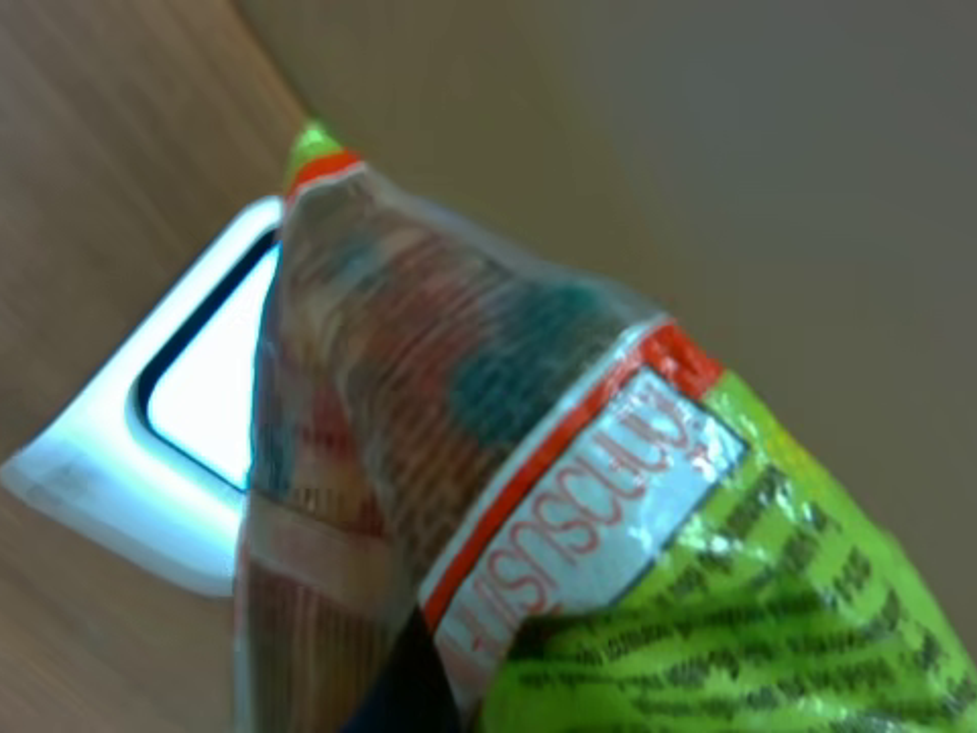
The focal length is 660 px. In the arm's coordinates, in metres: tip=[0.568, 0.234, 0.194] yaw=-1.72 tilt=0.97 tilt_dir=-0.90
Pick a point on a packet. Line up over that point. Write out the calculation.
Packet: at (656, 546)
Where the gripper would land: (76, 545)
Offset right in the picture ≈ -0.014 m (as if seen from straight overhead; perspective puts the point's pixel right of the landing spot)
Offset up in the picture ≈ 0.010 m
Picture right, in the arm's axes = (cos(yaw), sin(yaw)) = (cos(-1.72), sin(-1.72)) = (-0.149, -0.989)
Picture up, in the arm's axes = (-sin(yaw), cos(yaw)) = (0.989, -0.149)
Move = offset right × picture right + offset up × picture up = -0.014 × (-0.149, -0.989) + 0.010 × (0.989, -0.149) = (0.012, 0.012) m
Goal = tip + move = (0.568, 0.234) + (0.012, 0.012) = (0.580, 0.246) m
Distance to move = √(0.012² + 0.012²) = 0.017 m
Lined up already (within 0.02 m)? 0.017 < 0.02, so yes
